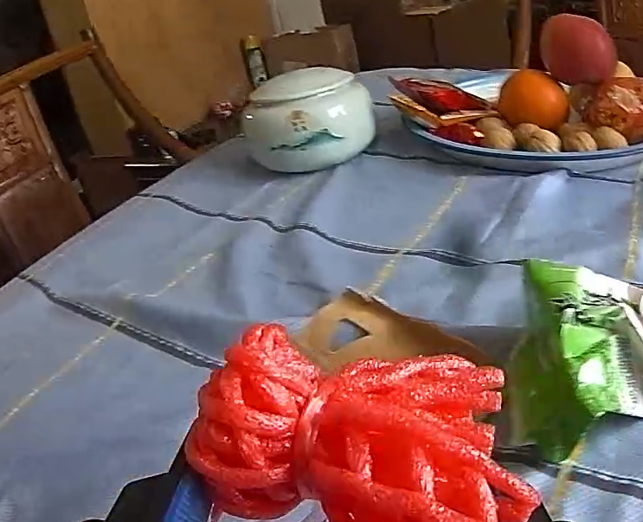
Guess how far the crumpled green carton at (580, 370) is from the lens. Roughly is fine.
18 cm.
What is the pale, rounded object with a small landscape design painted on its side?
A lidded jar
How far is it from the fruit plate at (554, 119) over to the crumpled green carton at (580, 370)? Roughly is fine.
35 cm.
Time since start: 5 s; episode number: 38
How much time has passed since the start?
5 seconds have passed since the start.
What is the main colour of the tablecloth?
The tablecloth is mainly blue.
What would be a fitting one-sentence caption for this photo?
A bundle of red netting is held over a table set with a jar, a green wrapper and a plate of fruit and nuts.
